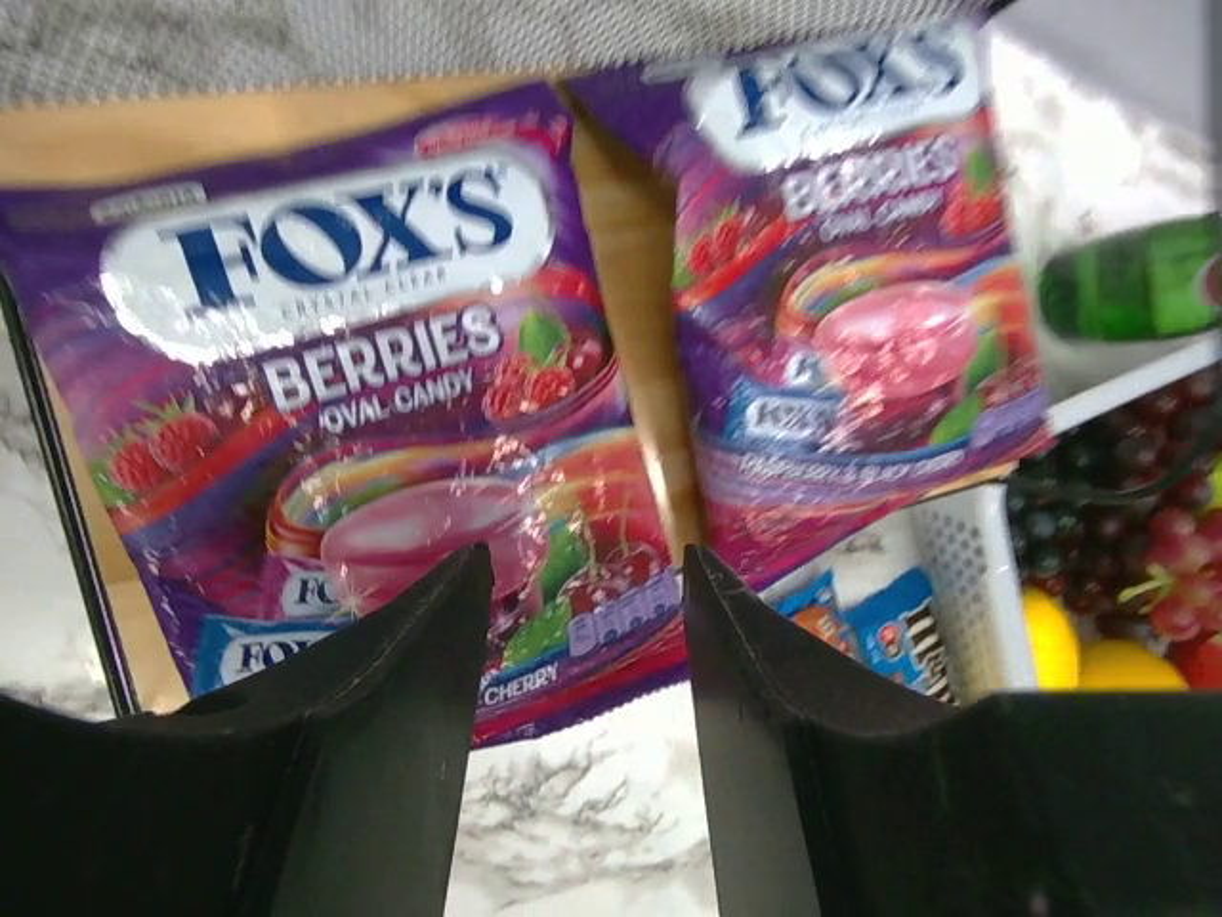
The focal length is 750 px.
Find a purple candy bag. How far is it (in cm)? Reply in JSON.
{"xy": [333, 363], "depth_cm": 16.5}
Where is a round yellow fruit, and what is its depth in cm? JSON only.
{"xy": [1114, 663], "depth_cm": 43.9}
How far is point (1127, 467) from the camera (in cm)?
40.1
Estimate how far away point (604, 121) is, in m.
0.194
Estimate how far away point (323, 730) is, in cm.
6.4
